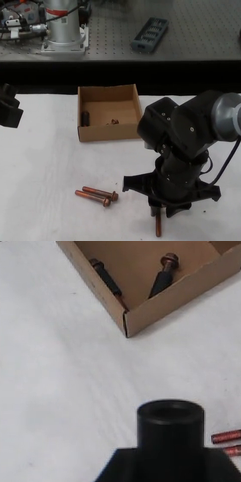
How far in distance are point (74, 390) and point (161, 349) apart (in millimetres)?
91

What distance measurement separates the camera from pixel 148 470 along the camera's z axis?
105mm

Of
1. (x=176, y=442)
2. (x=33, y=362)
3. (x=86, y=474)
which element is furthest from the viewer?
(x=33, y=362)

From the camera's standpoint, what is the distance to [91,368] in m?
0.405

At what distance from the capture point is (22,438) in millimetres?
382

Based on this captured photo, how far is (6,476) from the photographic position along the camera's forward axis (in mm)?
370

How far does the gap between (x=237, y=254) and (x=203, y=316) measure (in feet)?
0.226

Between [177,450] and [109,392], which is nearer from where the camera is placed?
[177,450]

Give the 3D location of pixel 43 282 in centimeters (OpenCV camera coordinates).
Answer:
(-7.8, -8.2, 45.0)

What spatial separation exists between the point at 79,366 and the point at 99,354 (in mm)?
22

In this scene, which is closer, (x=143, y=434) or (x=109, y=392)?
(x=143, y=434)

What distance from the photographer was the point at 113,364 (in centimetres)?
40.5

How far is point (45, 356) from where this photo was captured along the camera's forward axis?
41.5cm

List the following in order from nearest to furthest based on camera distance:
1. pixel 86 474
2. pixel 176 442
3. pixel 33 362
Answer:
pixel 176 442, pixel 86 474, pixel 33 362

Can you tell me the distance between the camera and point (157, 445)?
0.337 feet

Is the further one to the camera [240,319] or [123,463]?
[240,319]

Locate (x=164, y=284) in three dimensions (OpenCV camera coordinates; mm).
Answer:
(44, -76, 419)

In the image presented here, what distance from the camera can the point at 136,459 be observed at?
0.355 ft

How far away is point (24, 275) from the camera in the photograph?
45.5 cm

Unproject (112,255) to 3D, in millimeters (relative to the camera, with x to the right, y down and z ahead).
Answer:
(-8, -114, 458)

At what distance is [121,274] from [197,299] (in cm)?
8.5

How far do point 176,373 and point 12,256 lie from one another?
8.59 inches

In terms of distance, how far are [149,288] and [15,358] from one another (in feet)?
0.493
